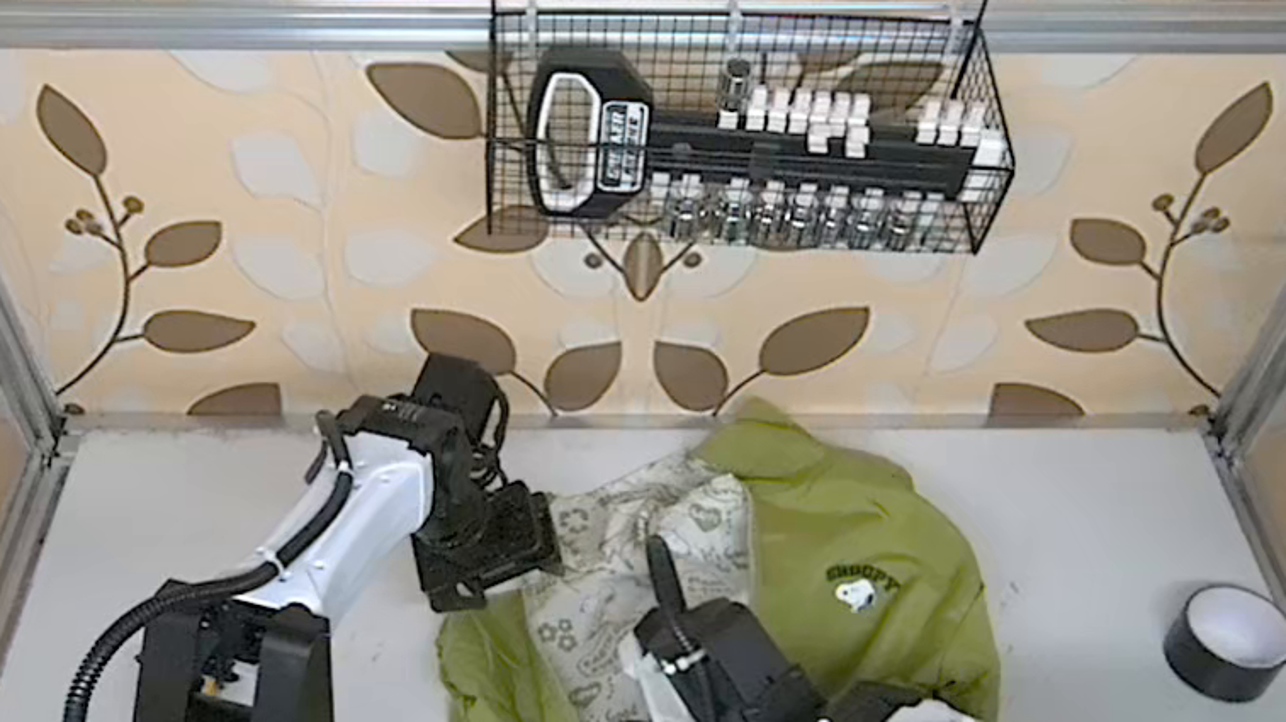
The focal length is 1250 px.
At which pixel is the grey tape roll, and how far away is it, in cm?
(1229, 643), 107.7 cm
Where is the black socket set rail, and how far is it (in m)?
(750, 163), 0.858 m
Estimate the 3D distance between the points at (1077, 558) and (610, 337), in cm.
47.1
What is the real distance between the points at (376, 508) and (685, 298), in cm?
52.1
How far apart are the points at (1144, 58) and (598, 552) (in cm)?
58.5
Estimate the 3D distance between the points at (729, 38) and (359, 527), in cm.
48.9
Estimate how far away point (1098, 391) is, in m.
1.239
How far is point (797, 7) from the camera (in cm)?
91.0
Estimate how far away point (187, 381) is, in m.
1.233
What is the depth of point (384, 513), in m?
0.749
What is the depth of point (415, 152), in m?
1.027
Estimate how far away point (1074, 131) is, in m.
1.024
